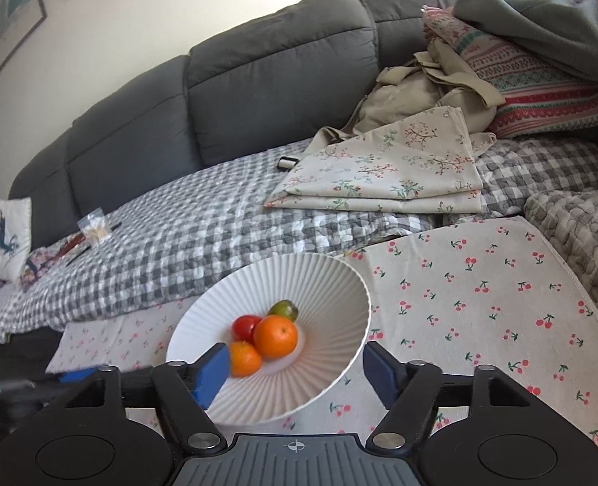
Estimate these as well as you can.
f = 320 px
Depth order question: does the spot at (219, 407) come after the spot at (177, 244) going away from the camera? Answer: No
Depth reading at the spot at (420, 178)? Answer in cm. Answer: 41.2
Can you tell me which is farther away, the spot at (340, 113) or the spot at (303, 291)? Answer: spot at (340, 113)
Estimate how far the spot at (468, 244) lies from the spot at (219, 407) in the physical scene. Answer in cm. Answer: 30.5
